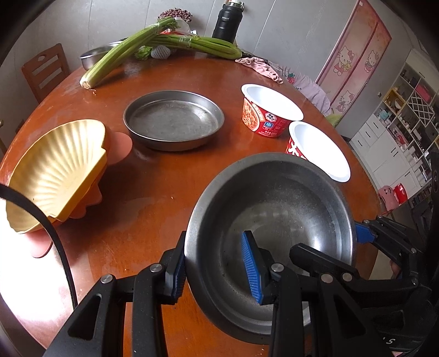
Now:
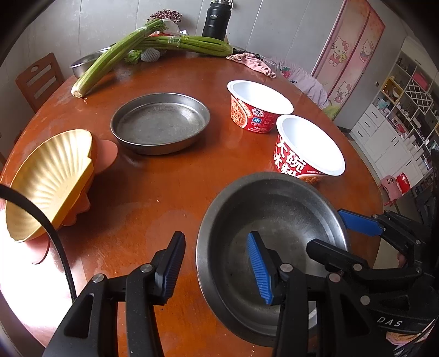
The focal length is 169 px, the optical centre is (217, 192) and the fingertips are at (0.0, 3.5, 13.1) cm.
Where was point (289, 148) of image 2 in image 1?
[301, 153]
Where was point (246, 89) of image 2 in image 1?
[259, 93]
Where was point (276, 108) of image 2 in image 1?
[288, 114]
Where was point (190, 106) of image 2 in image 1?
[203, 105]
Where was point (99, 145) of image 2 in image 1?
[112, 137]
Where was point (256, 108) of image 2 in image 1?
[269, 113]
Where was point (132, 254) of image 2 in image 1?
[145, 250]
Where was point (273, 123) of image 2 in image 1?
[283, 128]
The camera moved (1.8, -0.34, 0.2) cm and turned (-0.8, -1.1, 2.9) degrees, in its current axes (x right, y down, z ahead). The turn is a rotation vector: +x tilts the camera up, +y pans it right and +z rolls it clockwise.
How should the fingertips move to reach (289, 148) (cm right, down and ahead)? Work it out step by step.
Same point in image 1: (301, 153)
Lens distortion: too large to triangulate
Depth ~ 17.2 cm
Right of the camera ~ 8.0 cm
Down from the camera ~ -4.9 cm
Offset = (right, down, depth) - fingertips = (8.0, -4.9, 17.2) - (0.0, 3.5, 13.1) = (8.0, -8.4, 4.1) cm
If I closed now, would that point be between the fingertips? no
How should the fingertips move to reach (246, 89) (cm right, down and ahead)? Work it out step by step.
Same point in image 1: (259, 93)
Lens distortion: too large to triangulate
Depth ~ 25.2 cm
Right of the camera ~ 5.0 cm
Down from the camera ~ -17.9 cm
Offset = (right, down, depth) - fingertips = (5.0, -17.9, 25.2) - (0.0, 3.5, 13.1) = (5.0, -21.4, 12.1) cm
If I closed now, would that point be between the fingertips? no
